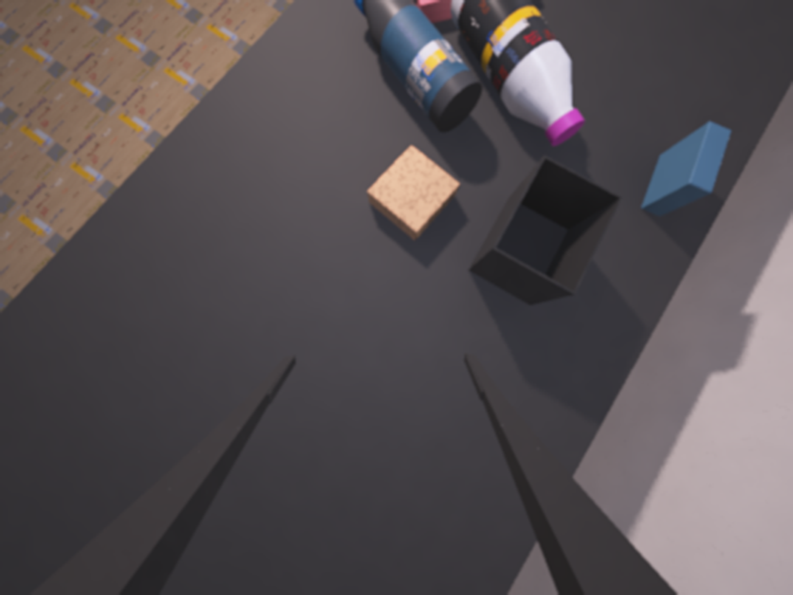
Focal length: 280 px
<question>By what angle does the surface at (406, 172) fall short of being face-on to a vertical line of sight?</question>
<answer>0°.</answer>
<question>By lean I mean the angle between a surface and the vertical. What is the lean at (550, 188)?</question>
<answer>0°.</answer>
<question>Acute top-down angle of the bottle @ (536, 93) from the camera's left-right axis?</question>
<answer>63°.</answer>
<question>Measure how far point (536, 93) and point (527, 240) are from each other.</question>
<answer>0.132 m.</answer>
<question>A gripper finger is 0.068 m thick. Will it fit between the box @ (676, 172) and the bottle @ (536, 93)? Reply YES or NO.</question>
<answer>YES.</answer>
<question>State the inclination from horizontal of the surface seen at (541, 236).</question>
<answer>0°.</answer>
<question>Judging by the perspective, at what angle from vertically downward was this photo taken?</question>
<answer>9°.</answer>
